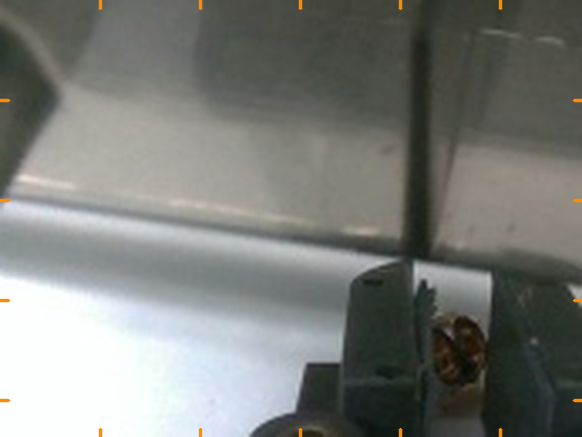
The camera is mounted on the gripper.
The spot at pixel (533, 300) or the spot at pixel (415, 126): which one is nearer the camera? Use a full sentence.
Of the spot at pixel (533, 300) and the spot at pixel (415, 126), nearest the camera position is the spot at pixel (533, 300).
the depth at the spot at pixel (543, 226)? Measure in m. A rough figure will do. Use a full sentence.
The distance between the lens and the spot at pixel (543, 226) is 0.13 metres.
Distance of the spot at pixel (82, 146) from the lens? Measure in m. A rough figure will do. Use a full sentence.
The depth of the spot at pixel (82, 146) is 0.15 metres.
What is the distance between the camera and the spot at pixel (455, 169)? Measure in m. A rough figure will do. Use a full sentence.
In camera coordinates, the spot at pixel (455, 169) has a depth of 0.12 metres.
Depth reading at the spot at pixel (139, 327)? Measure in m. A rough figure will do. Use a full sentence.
The image puts the spot at pixel (139, 327) at a depth of 0.12 metres.
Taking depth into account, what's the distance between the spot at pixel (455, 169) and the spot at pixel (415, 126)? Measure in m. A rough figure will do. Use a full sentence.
The straight-line distance between the spot at pixel (455, 169) and the spot at pixel (415, 126) is 0.01 metres.
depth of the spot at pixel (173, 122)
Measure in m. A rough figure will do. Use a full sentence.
From where the picture was taken, the spot at pixel (173, 122) is about 0.14 metres away.
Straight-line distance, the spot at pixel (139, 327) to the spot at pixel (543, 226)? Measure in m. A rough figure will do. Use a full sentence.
The distance of the spot at pixel (139, 327) from the spot at pixel (543, 226) is about 0.07 metres.
